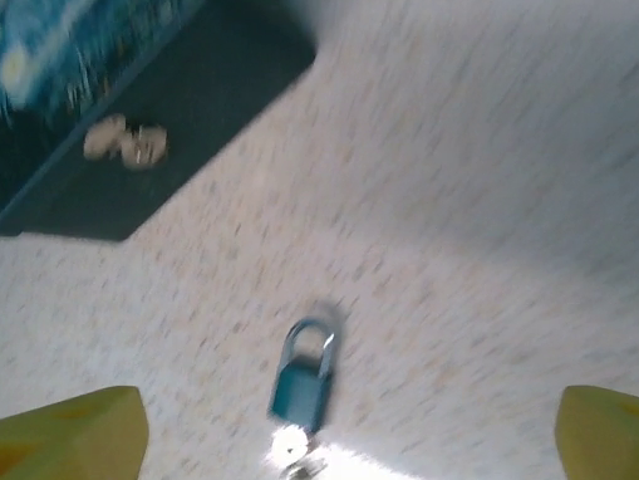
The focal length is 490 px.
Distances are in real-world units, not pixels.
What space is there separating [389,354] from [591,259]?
0.086 metres

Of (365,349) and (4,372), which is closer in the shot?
(365,349)

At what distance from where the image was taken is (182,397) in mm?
258

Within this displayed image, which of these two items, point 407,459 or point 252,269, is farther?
point 252,269

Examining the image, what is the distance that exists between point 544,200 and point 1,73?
251 mm

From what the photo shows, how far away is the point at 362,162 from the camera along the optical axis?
0.718 ft

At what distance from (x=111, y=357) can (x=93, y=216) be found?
0.086 metres

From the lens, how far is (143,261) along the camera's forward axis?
0.931 ft

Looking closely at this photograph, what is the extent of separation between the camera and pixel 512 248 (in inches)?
7.17

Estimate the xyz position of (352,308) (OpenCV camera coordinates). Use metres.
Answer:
(0.014, 0.030, 0.214)

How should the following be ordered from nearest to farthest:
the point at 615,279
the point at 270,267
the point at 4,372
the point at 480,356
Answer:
the point at 615,279 < the point at 480,356 < the point at 270,267 < the point at 4,372

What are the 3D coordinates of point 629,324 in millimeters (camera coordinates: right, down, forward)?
(105, 29, 160)

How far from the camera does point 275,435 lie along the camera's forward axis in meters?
0.227

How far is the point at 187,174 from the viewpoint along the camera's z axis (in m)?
0.264

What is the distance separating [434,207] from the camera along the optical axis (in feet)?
0.654

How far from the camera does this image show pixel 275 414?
0.711ft

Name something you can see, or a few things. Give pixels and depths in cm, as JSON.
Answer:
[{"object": "padlock", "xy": [301, 377], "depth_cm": 21.3}, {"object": "small shiny key", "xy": [293, 460], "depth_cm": 22.1}]

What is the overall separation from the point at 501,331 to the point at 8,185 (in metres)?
0.220
